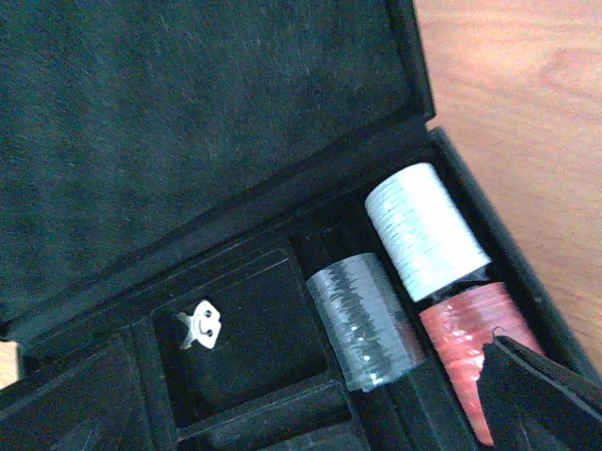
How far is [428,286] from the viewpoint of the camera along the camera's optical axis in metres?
0.157

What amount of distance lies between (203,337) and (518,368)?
18.5cm

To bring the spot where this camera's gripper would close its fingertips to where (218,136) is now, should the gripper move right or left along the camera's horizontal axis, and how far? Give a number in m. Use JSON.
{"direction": "left", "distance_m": 0.040}

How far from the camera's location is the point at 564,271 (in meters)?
0.176

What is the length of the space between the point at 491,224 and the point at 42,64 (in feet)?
0.608

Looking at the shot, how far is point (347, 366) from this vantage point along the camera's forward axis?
0.167 m

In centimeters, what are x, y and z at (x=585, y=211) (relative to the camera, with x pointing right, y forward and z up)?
(13.9, 17.9, 0.6)

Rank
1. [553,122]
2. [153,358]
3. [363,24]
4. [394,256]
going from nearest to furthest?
[363,24], [394,256], [553,122], [153,358]

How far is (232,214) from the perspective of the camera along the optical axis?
19.7 cm

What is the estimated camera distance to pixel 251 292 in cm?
21.9

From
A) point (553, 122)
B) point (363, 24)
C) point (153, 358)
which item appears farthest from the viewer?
point (153, 358)

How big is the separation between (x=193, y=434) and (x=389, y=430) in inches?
4.11

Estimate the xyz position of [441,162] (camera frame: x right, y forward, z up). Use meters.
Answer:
(0.067, 0.175, 0.030)

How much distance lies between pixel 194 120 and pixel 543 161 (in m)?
0.176

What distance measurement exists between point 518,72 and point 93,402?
245 millimetres

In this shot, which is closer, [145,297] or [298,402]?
[298,402]

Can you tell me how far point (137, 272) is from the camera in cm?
21.2

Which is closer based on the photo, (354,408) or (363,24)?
(363,24)

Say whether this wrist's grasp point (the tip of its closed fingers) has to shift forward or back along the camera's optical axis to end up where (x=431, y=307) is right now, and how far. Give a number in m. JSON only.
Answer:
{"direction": "forward", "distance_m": 0.062}

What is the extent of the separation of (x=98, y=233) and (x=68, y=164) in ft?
0.155

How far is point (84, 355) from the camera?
0.250ft

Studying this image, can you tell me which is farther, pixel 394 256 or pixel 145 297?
pixel 145 297

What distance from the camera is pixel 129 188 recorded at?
181mm

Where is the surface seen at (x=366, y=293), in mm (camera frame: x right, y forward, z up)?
(29, 166, -31)

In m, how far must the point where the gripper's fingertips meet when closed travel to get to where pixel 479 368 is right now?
0.086

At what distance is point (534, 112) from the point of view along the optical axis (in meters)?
0.198

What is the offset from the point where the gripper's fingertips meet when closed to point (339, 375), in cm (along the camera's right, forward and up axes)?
(1.7, 8.2, -3.9)
